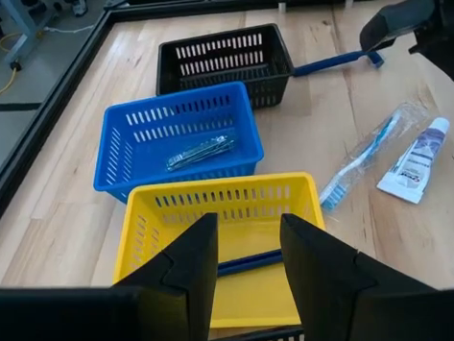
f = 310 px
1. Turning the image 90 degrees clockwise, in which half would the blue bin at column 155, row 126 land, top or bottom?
top
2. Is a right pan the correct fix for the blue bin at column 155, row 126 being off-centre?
no
